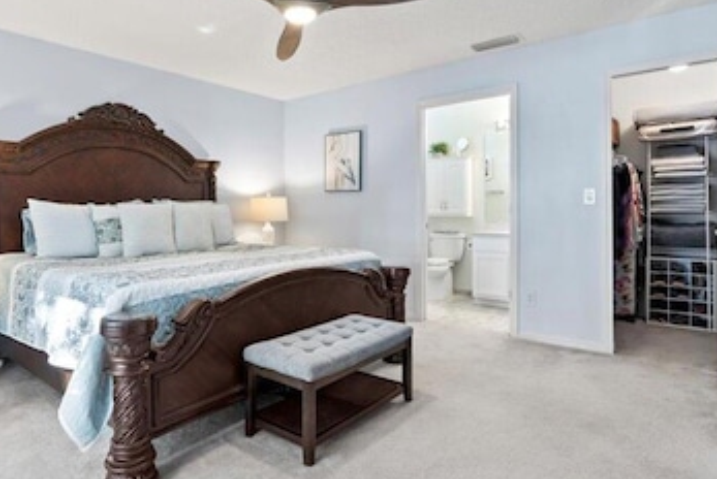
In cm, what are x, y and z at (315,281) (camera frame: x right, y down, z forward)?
(-27, 23, 288)

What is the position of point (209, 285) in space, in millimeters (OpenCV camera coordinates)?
(-734, 219, 2388)

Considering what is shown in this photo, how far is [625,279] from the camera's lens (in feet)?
16.9

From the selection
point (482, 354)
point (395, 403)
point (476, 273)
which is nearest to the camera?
point (395, 403)

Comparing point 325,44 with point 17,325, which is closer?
point 17,325

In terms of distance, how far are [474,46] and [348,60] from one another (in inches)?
42.1

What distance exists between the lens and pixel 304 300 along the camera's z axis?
9.26ft

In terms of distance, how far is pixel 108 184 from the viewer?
157 inches

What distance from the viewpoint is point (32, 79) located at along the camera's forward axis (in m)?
3.59

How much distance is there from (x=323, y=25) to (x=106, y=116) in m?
1.99

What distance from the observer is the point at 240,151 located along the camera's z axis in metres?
5.37

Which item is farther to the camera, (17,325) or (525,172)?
(525,172)

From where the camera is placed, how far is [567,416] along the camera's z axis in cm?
279

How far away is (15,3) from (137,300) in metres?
2.32

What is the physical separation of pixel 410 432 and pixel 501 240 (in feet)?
11.5

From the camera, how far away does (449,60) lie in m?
4.56

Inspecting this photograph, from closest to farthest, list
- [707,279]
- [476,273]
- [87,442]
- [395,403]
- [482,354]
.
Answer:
[87,442]
[395,403]
[482,354]
[707,279]
[476,273]

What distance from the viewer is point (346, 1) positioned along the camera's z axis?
237 cm

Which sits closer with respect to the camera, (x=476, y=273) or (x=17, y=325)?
(x=17, y=325)

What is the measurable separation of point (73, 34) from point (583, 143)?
3.95 metres

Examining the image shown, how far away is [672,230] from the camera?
16.7 ft

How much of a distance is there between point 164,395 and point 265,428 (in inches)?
20.6

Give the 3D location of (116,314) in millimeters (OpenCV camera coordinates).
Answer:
(-985, 300, 1959)
